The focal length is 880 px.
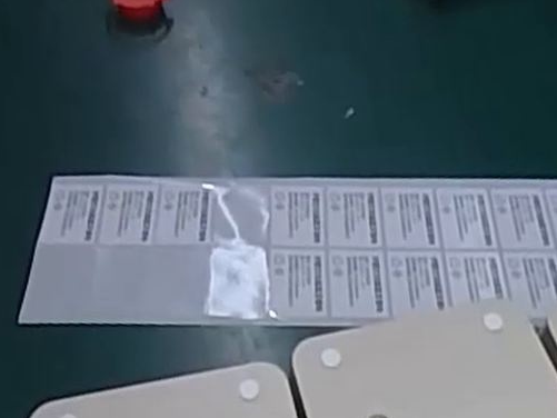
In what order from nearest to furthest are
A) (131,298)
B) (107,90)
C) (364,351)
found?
(364,351) < (131,298) < (107,90)

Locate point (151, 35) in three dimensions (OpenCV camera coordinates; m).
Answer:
(-0.084, -0.116, 0.578)

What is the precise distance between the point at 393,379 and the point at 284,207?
0.142 metres

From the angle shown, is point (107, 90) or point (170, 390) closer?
point (170, 390)

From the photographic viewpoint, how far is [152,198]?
1.563ft

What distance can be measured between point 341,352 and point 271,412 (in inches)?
4.45

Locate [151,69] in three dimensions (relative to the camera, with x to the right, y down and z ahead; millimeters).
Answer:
(-88, -96, 603)

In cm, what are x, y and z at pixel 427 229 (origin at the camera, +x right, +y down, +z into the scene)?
(7.9, 1.1, 46.5)

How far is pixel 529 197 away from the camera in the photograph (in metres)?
0.477

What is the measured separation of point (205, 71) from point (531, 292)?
26.8 centimetres

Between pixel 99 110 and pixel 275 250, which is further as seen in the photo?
pixel 99 110

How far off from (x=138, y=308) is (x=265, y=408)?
88mm

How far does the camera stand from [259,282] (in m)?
0.446

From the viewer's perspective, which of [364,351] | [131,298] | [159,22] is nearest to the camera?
[364,351]

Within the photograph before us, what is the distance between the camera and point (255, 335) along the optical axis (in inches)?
16.88

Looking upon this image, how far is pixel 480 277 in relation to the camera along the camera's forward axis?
45.0 cm

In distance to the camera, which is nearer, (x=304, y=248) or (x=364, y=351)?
(x=364, y=351)

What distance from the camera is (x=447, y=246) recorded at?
458 mm

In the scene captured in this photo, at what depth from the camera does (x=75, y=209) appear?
47.1 centimetres

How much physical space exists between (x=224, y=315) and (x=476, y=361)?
0.428ft

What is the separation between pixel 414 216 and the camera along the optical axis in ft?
1.539

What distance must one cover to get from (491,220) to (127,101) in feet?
0.950

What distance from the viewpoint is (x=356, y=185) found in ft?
1.590
